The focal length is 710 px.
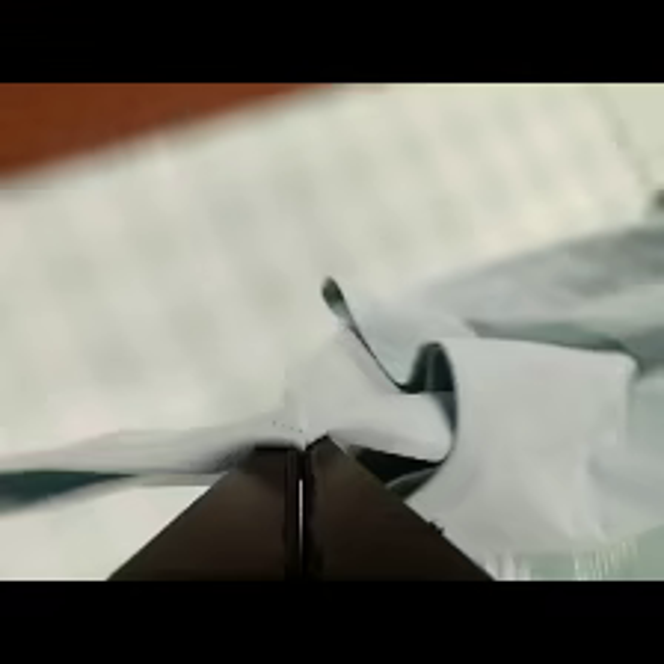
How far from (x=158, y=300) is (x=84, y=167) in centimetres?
12.7

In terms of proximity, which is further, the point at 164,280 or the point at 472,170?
the point at 472,170

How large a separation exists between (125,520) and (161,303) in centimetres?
17.6

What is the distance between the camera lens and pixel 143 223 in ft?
1.966

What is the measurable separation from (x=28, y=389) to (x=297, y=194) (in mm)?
292

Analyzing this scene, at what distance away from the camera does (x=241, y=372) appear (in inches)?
23.86

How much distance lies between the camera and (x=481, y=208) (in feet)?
2.427

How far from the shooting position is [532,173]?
0.779m

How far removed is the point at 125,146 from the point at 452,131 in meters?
0.339

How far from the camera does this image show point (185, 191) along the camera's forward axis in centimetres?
61.9

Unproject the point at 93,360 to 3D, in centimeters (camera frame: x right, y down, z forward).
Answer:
(-17.0, 1.3, 56.1)

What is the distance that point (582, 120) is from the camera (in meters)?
0.830

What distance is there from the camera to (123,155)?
0.607 metres

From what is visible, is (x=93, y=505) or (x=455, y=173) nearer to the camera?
(x=93, y=505)

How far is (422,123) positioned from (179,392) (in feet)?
1.242

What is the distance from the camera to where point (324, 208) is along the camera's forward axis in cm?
66.6

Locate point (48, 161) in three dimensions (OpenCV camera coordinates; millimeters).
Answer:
(-215, -150, 588)

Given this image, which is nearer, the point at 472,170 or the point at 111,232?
the point at 111,232

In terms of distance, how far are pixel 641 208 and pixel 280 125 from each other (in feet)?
1.463

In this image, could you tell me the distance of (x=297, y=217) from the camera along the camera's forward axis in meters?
0.654

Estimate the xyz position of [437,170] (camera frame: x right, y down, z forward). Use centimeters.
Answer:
(13.0, -17.7, 72.7)
